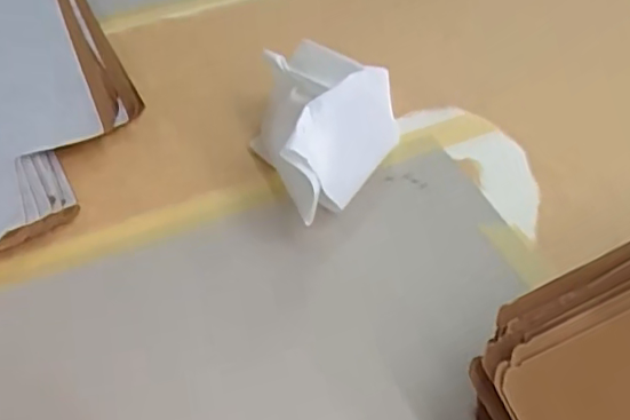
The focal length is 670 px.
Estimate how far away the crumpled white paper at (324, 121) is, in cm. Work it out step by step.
Endpoints: (307, 39), (307, 226)
Physical span ≈ 9.2 cm
Apparent span = 226 - 39 = 187 px
Depth = focal length × physical span / apparent span = 670 × 9.2 / 187 = 33.0 cm
